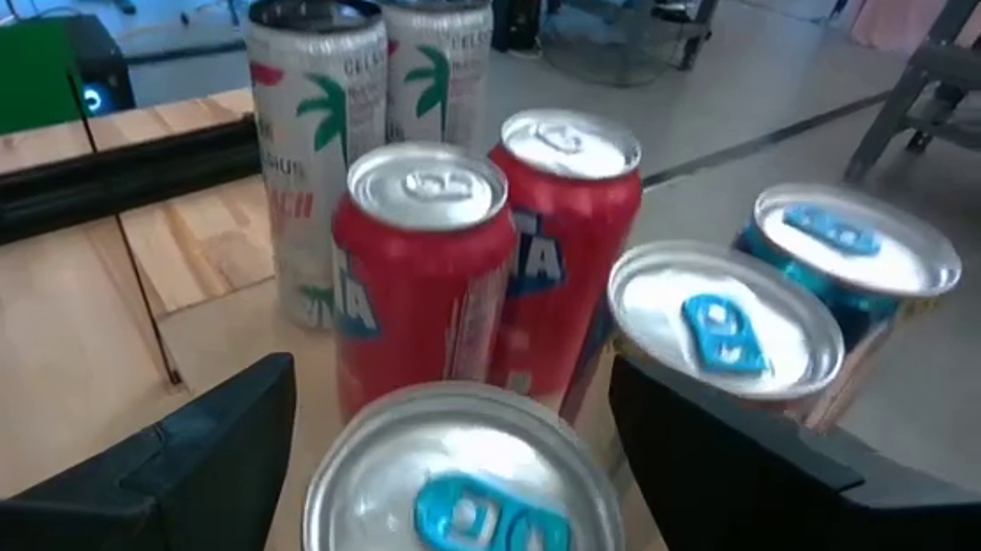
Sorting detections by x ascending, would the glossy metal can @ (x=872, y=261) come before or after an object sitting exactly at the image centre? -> after
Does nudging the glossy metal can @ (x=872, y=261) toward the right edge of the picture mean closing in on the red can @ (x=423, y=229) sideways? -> no
